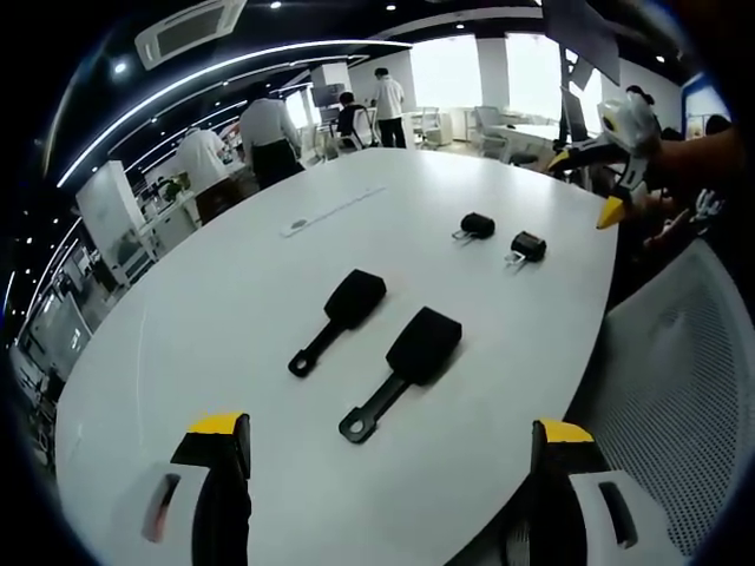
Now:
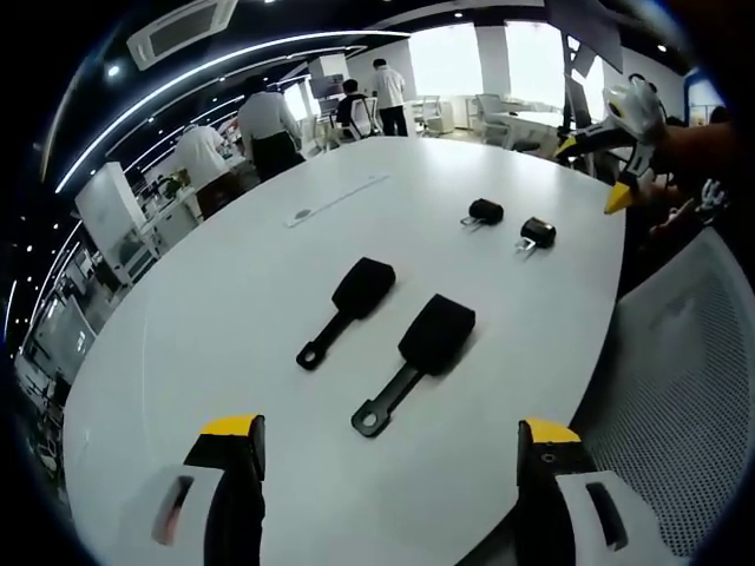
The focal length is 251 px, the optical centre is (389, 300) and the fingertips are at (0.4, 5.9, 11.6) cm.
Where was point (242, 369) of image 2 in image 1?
[234, 374]
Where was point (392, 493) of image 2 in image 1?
[378, 498]
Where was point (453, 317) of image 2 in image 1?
[439, 330]
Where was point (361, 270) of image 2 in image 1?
[352, 282]
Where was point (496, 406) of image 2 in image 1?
[484, 416]
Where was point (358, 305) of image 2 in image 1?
[349, 316]
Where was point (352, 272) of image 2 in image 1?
[343, 284]
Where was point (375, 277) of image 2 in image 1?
[366, 289]
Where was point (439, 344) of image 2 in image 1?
[425, 355]
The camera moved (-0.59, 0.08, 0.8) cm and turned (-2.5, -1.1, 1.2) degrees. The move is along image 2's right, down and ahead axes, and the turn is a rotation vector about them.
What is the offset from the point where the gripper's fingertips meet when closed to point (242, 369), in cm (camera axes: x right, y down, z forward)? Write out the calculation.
Match in image 1: (234, 374)
Lens distortion: too large to triangulate
Depth: about 27.8 cm
Right of the camera: about -19.2 cm
Down from the camera: about 9.0 cm
Offset = (right, down, depth) - fingertips = (-19.2, 9.0, 27.8) - (0.4, 5.9, 11.6) = (-19.6, 3.1, 16.2) cm
If I closed now, would that point be between the fingertips? no
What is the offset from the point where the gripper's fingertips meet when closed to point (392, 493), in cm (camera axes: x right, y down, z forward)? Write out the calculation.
Match in image 1: (378, 498)
Lens distortion: too large to triangulate
Depth: about 16.8 cm
Right of the camera: about 0.2 cm
Down from the camera: about 16.5 cm
Offset = (right, down, depth) - fingertips = (0.2, 16.5, 16.8) - (0.4, 5.9, 11.6) = (-0.2, 10.6, 5.2) cm
If I closed now, would that point be between the fingertips? no
